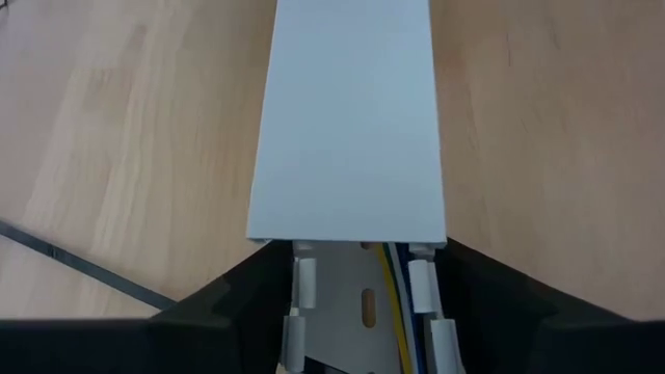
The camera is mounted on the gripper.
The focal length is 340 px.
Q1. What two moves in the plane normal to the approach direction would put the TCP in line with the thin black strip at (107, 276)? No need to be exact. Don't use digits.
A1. one hundred seven millimetres to the left, twenty-eight millimetres down

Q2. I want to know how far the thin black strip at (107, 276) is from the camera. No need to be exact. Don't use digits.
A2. one hundred forty-two millimetres

